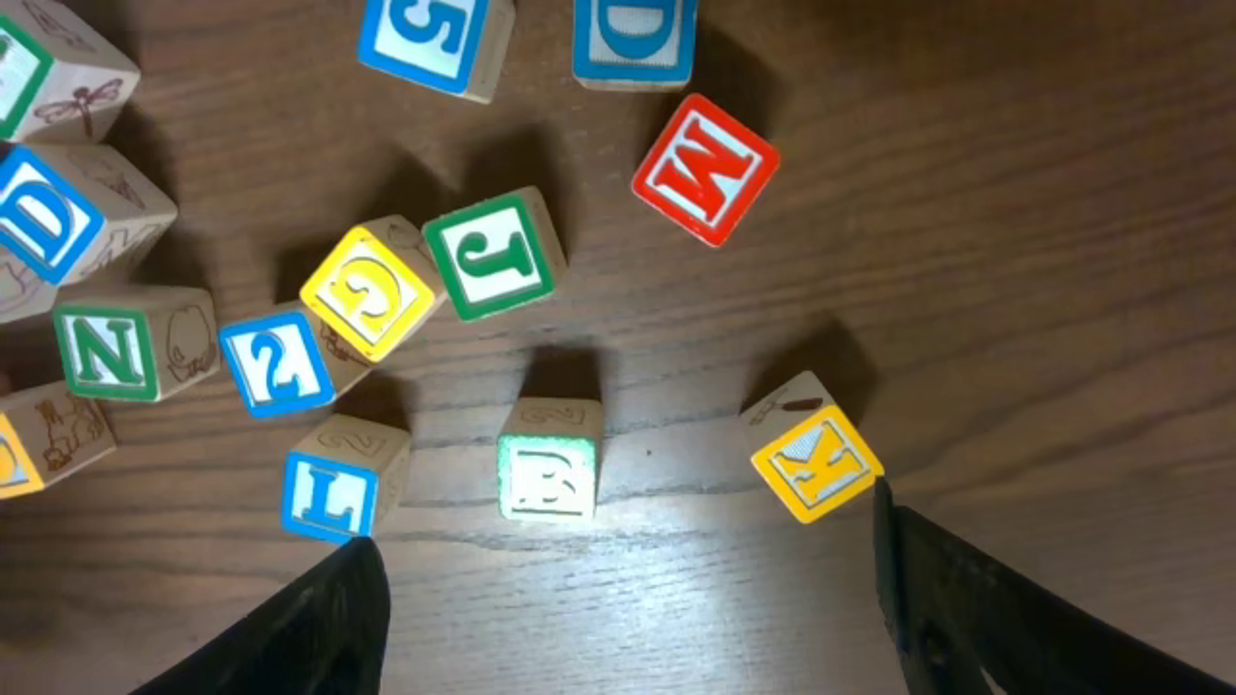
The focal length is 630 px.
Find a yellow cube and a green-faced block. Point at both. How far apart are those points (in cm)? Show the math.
Yellow cube: at (375, 290), depth ≈ 18.0 cm
Green-faced block: at (495, 248), depth ≈ 17.5 cm
Difference in the image plane ≈ 3.7 cm
Depth difference = 18.0 - 17.5 = 0.5 cm
Distance = √(difference in the image plane² + depth difference²) = √(3.7² + 0.5²) = 3.7 cm
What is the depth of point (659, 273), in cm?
20.5
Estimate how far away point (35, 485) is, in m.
0.206
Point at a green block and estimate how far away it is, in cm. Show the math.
Pixel: (101, 334)
Edge pixels: (60, 353), (153, 353)
Apparent span = 153 - 60 = 93 px
Actual span ≈ 2.9 cm
Distance = focal length · actual span / apparent span = 630 · 2.9 / 93 = 19.6 cm
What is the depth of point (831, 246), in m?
0.199
